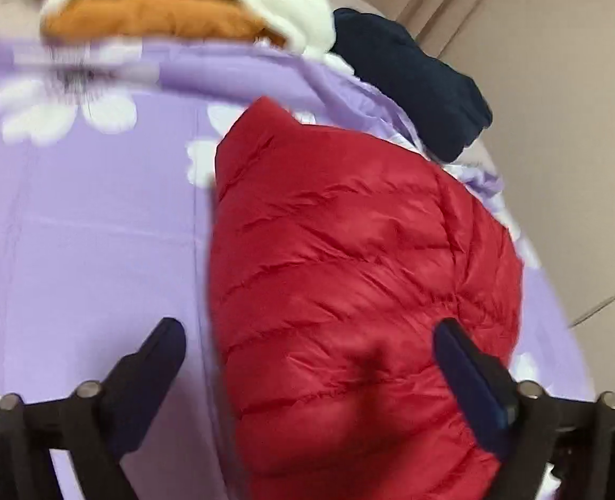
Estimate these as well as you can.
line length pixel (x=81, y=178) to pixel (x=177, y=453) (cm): 26.6
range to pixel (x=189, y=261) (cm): 27.7
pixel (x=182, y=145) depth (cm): 34.8
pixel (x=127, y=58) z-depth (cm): 31.0
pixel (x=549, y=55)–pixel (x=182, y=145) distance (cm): 123.5
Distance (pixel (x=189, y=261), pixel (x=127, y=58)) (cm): 27.6
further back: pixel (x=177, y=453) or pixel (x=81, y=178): pixel (x=81, y=178)
